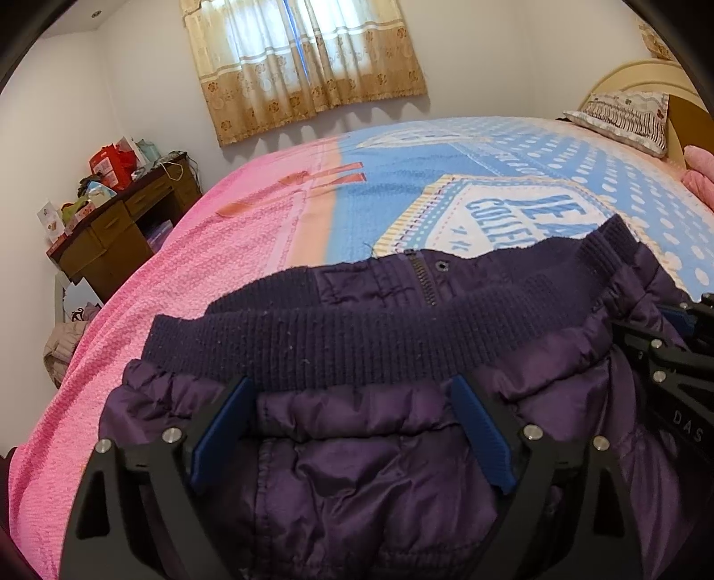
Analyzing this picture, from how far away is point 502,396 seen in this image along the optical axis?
102mm

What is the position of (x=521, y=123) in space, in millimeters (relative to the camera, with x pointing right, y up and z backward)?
(638, 674, -693)

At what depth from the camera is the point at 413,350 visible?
12.3 centimetres

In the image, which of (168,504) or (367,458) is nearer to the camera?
(168,504)

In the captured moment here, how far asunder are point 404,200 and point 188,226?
0.445 meters

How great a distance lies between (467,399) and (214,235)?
0.409m

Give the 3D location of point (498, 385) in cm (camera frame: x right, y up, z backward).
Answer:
(6.6, -3.5, -10.4)

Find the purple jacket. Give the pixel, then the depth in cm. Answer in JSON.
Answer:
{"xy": [379, 469], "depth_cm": 9.2}

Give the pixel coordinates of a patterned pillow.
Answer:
(625, 116)

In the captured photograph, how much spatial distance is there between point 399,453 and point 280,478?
0.164ft

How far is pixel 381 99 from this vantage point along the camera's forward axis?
138.3 cm

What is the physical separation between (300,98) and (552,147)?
1.542 m

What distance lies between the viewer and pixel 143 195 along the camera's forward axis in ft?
3.840

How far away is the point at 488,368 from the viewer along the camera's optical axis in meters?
0.111

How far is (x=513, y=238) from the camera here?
224 mm

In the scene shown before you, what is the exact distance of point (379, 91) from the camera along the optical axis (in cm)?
134.7

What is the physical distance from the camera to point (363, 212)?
0.321 meters

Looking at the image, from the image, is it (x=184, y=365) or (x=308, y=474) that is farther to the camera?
(x=184, y=365)

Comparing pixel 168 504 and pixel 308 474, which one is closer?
pixel 168 504

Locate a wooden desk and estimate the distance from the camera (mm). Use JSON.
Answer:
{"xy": [121, 241], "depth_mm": 990}
